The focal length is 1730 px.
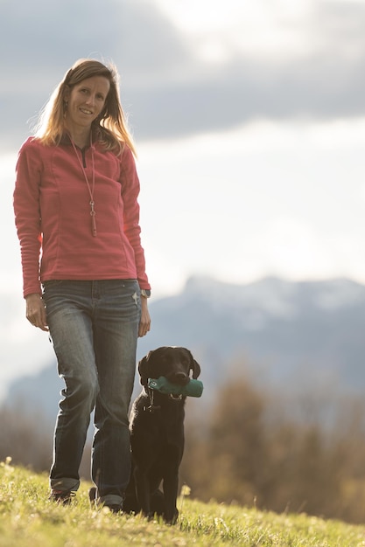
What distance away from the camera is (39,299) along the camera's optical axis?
11.9 meters

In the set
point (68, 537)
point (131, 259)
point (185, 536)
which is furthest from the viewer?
point (131, 259)

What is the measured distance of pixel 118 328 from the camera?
12078 mm

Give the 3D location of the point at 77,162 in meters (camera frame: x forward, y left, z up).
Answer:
(12.13, 0.74, 0.78)

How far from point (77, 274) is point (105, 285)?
0.26m

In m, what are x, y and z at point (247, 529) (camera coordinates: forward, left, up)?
(13.43, -0.50, -1.99)

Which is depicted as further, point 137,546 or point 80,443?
point 80,443

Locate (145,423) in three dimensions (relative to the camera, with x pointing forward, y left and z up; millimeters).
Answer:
(12672, 269, -1100)

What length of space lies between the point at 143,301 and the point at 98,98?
1.62 metres

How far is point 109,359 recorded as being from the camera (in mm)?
12102

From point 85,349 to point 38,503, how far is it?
1.50 meters

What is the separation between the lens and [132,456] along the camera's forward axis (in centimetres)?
1274

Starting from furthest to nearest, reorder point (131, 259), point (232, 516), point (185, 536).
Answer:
point (232, 516), point (131, 259), point (185, 536)

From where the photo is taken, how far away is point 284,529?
52.3 ft

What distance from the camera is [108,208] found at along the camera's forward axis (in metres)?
12.2

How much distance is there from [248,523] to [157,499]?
1.86 meters

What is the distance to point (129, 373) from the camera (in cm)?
1223

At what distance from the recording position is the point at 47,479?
1853 centimetres

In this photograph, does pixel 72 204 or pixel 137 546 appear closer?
pixel 137 546

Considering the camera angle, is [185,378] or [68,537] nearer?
[68,537]

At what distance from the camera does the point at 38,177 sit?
1205 cm

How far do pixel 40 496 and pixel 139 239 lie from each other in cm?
206

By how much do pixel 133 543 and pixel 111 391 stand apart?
3270 mm
